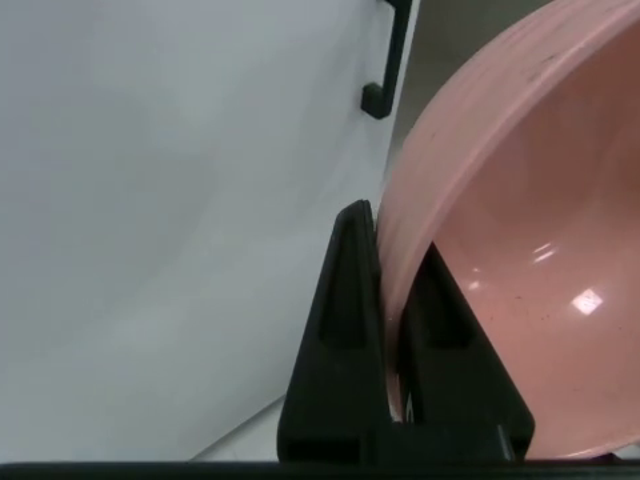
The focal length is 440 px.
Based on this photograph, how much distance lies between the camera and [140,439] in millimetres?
428

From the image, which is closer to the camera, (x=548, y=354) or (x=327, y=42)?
(x=548, y=354)

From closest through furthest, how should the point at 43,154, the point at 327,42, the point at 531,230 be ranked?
the point at 531,230, the point at 43,154, the point at 327,42

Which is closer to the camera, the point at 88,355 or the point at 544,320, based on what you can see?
the point at 544,320

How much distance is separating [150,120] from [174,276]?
0.396 feet

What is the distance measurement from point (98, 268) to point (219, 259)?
8.3 centimetres

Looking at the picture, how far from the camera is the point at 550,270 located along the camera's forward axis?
0.155m

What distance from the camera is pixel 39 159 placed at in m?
0.204

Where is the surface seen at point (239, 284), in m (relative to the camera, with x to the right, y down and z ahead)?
(-0.064, 0.037, 0.362)

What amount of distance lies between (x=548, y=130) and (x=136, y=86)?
0.177 m

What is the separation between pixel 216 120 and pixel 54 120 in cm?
7.8

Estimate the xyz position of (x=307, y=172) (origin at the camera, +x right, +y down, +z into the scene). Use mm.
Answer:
(-8, -49, 324)

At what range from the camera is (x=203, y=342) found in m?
0.384

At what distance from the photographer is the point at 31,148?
19.9 centimetres

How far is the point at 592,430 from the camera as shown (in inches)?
5.77

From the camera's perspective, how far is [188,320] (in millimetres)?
351

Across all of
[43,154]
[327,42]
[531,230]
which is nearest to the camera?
[531,230]

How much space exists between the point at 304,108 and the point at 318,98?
0.011m

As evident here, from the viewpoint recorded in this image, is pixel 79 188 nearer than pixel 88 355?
Yes

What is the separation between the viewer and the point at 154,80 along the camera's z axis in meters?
0.211

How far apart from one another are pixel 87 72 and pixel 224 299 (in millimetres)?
210

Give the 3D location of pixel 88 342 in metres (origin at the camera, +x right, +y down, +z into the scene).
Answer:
(-0.152, 0.068, 0.299)

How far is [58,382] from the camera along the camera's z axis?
12.02 inches
